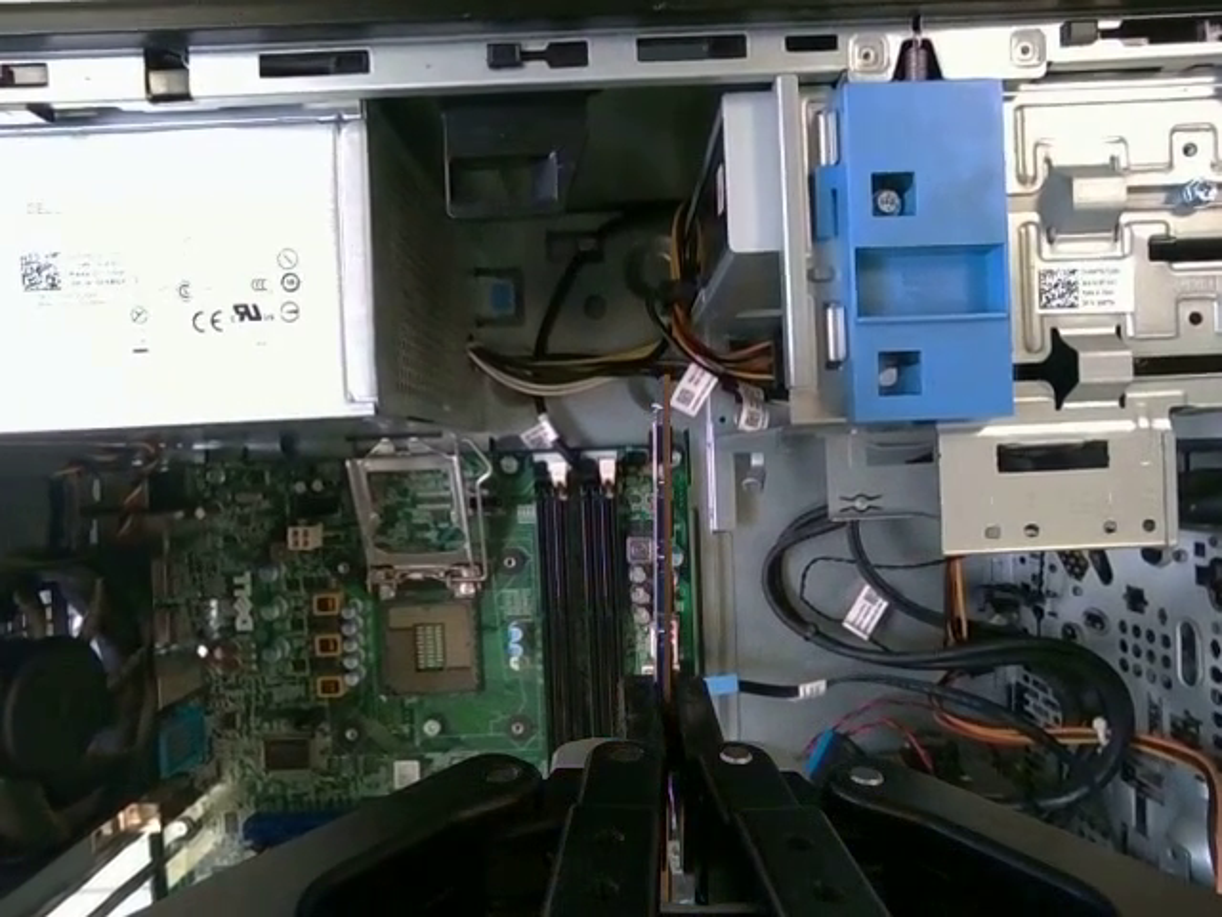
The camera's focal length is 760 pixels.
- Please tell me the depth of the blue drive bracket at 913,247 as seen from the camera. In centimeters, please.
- approximately 18.1cm
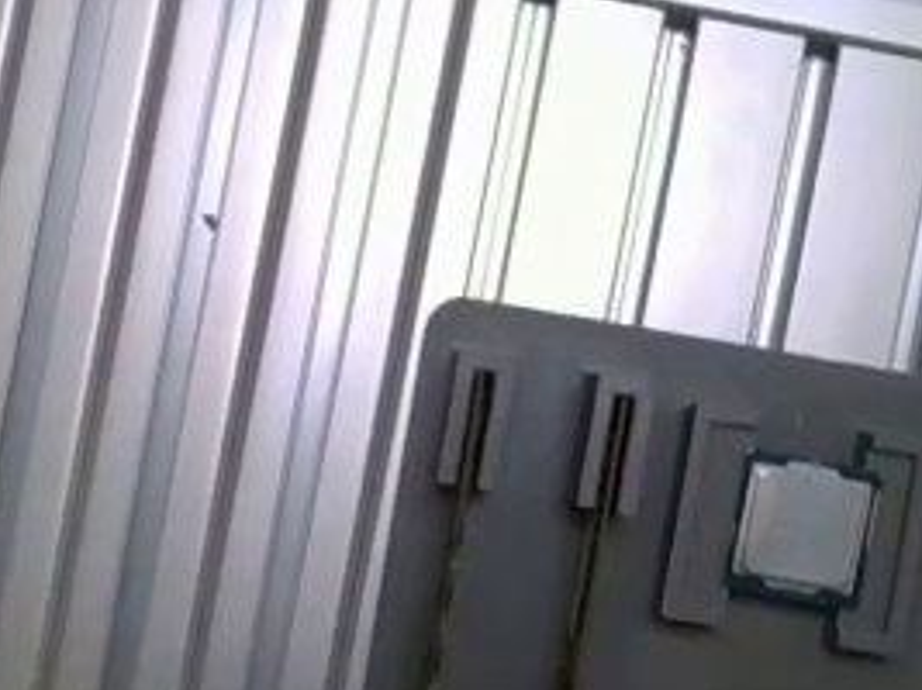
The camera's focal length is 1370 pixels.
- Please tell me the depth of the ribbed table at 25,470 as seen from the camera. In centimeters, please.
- approximately 37.5cm
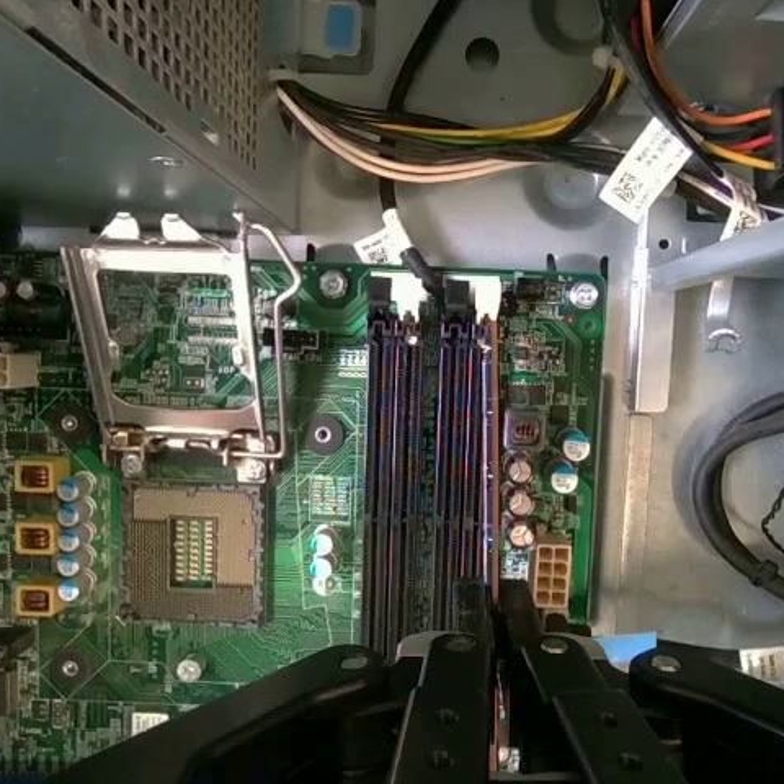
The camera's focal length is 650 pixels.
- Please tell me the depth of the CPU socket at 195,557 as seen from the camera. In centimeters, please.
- approximately 19.1cm
